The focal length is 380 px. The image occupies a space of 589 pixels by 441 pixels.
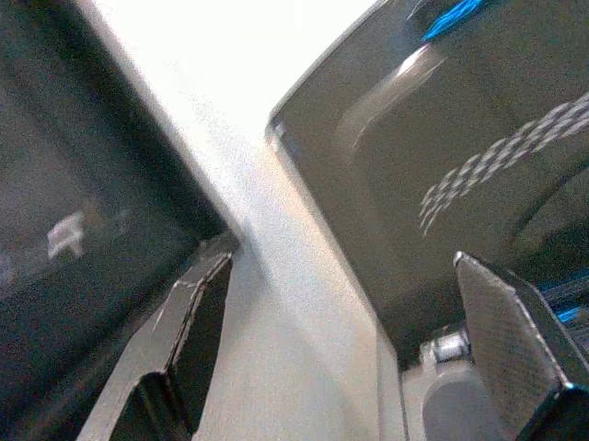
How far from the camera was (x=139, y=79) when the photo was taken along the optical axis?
1.387ft

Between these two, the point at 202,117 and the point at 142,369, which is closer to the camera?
the point at 142,369

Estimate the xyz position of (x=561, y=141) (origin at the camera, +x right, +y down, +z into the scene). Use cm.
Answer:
(19.3, -5.8, 27.1)

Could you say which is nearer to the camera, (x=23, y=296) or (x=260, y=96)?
(x=23, y=296)

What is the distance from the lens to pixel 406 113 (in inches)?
11.02

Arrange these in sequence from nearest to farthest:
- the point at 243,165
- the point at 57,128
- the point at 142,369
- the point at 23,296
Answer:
1. the point at 142,369
2. the point at 23,296
3. the point at 57,128
4. the point at 243,165

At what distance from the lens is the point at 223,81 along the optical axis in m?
0.431

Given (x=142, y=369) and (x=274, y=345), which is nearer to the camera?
(x=142, y=369)

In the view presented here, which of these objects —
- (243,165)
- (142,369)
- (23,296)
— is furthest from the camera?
(243,165)

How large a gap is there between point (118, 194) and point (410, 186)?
275mm

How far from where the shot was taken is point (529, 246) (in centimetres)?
29.9

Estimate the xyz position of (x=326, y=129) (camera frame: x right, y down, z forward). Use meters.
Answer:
(0.022, -0.072, 0.293)

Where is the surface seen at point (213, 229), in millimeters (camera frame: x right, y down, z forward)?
(-103, 10, 454)

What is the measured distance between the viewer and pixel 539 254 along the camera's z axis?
300mm

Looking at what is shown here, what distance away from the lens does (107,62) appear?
1.312 feet

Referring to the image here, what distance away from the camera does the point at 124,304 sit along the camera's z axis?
1.025 feet

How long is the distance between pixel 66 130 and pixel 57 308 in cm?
17.4

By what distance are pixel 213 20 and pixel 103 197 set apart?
0.768 feet

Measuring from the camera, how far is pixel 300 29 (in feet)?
1.240

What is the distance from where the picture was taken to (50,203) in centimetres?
29.5

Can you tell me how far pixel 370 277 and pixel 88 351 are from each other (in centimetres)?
22.3

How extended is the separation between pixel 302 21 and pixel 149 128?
0.660 feet

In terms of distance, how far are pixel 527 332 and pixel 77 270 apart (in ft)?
0.994
